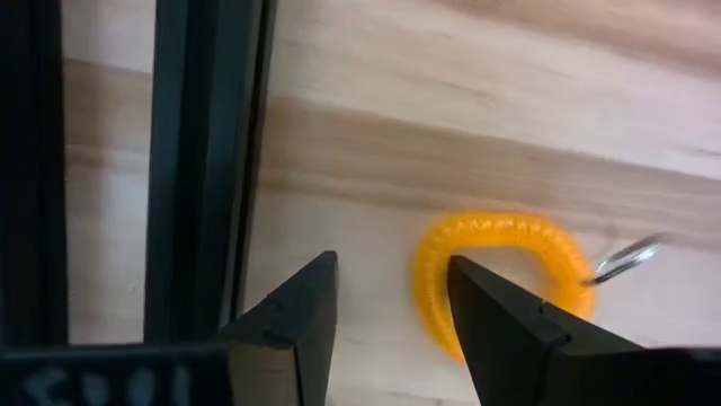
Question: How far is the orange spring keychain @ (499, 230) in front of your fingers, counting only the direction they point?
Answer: 0.006 m

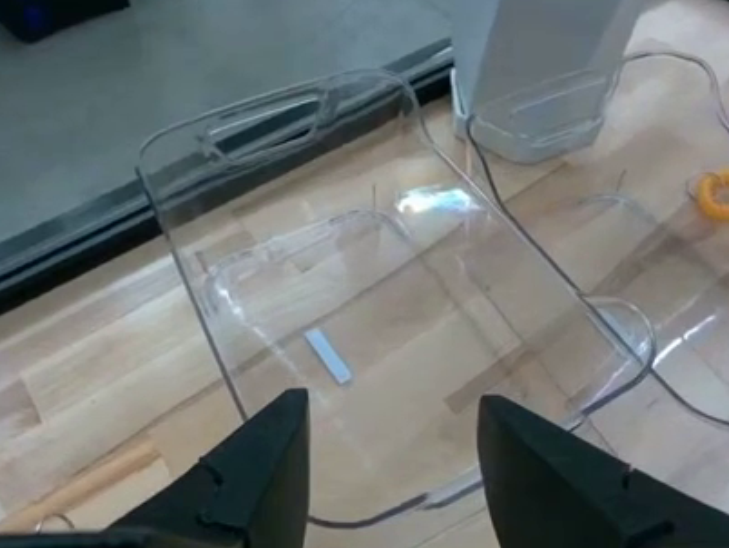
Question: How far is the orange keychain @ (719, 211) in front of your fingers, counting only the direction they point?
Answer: 0.325 m

